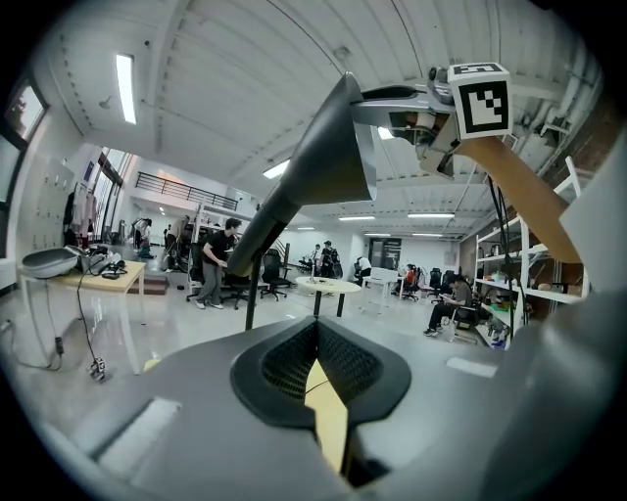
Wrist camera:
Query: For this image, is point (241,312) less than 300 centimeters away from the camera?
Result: no
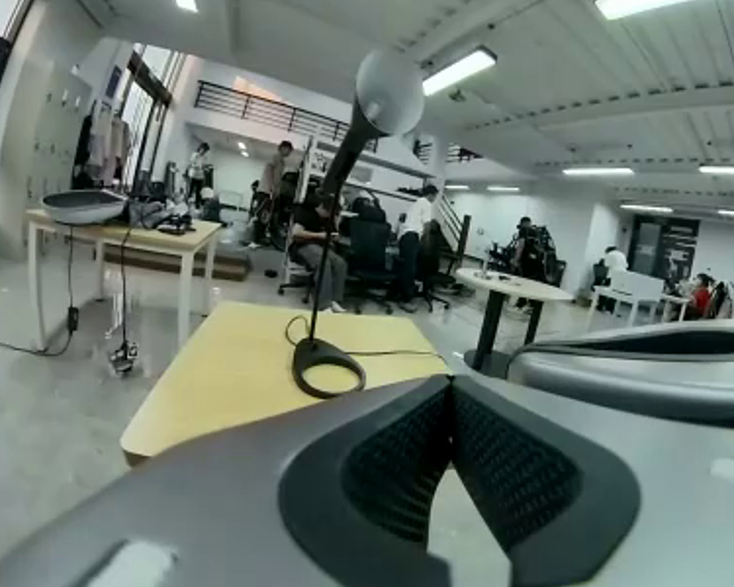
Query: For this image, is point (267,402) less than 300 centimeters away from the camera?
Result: yes
